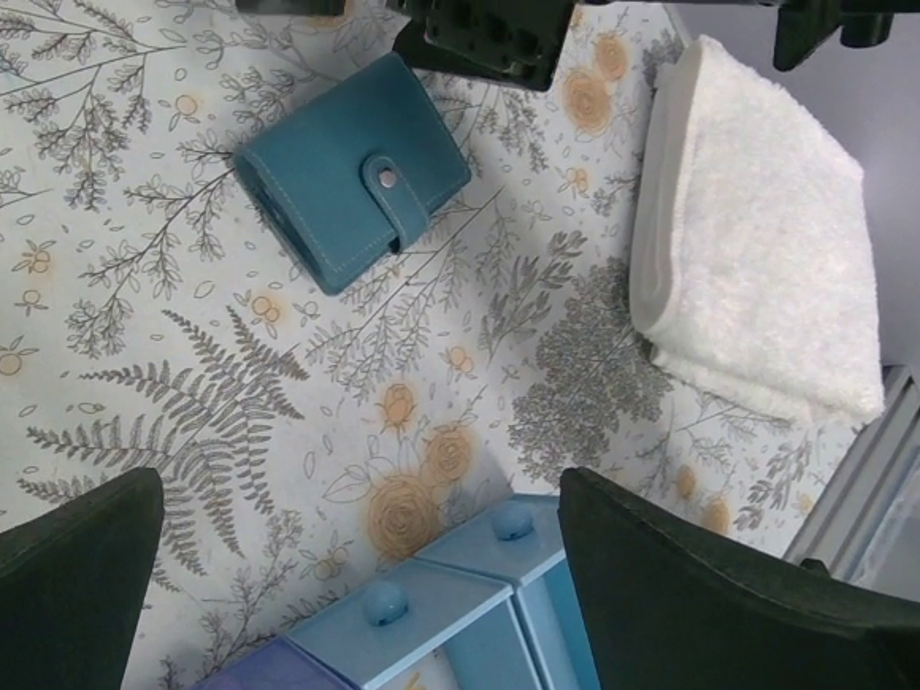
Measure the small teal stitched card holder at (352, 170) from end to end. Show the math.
Actual size ≈ 7.8 cm
Endpoints: (311, 102), (406, 246)
Size in pixels = √((406 - 311)² + (246 - 102)²) = 173 px
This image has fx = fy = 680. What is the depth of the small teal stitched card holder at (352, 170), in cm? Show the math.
Distance = focal length · actual size / size in pixels = 680 · 7.8 / 173 = 30.7 cm
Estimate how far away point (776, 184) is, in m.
0.43
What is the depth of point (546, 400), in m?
0.39
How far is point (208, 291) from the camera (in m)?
0.30
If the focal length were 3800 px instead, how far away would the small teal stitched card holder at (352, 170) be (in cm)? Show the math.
Distance = focal length · actual size / size in pixels = 3800 · 7.8 / 173 = 171.3 cm
